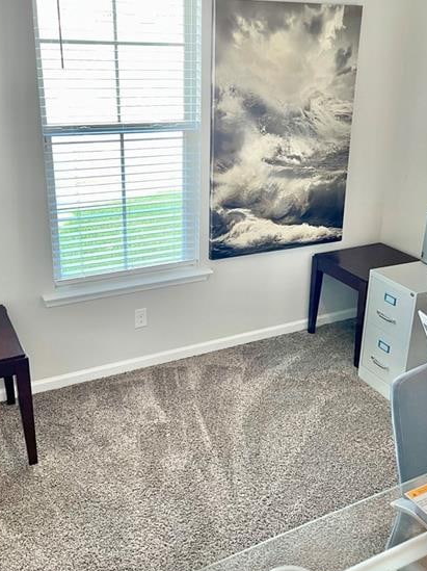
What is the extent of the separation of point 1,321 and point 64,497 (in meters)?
0.80

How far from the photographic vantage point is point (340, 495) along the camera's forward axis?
7.51 ft

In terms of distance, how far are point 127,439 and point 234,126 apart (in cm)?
162

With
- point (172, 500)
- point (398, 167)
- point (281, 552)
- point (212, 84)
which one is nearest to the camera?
point (281, 552)

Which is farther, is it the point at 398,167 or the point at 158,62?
the point at 398,167

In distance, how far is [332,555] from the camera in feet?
4.41

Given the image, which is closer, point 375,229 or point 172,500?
point 172,500

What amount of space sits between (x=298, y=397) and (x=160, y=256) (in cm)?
102

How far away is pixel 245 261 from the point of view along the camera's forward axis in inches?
127

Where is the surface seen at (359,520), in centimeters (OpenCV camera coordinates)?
(37, 59, 144)

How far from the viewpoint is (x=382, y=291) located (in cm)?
288

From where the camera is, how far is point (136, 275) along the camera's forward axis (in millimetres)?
2956

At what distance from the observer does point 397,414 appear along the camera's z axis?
150cm

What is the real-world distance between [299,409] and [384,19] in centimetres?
222

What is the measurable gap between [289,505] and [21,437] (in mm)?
1232

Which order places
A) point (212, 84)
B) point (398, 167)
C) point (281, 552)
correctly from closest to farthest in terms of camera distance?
1. point (281, 552)
2. point (212, 84)
3. point (398, 167)

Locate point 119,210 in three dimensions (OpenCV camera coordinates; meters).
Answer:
(-0.46, -0.37, 2.76)

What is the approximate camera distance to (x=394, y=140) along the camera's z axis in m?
3.40

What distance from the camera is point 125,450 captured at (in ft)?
8.32

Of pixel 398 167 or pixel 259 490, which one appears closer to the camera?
pixel 259 490

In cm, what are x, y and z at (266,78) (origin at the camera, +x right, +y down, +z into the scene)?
(27, -107, 284)

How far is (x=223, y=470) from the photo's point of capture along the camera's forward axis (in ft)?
7.95

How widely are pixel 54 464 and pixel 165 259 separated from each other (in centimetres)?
112
